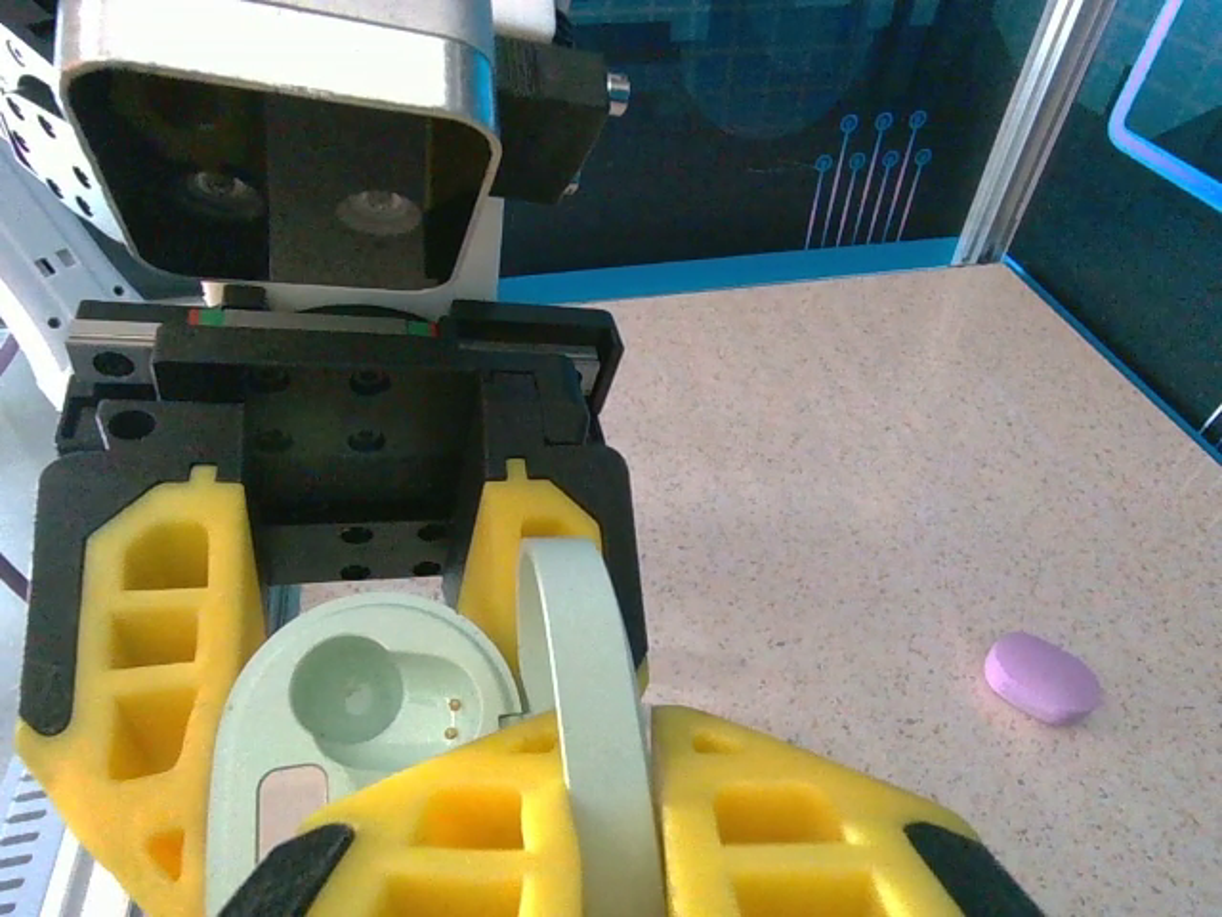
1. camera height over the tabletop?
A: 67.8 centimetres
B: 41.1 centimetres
B
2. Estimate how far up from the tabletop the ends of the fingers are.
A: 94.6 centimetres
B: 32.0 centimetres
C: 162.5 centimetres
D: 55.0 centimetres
B
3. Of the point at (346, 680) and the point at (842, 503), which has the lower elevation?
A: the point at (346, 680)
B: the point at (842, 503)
B
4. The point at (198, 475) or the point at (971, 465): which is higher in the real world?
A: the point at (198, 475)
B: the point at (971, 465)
A
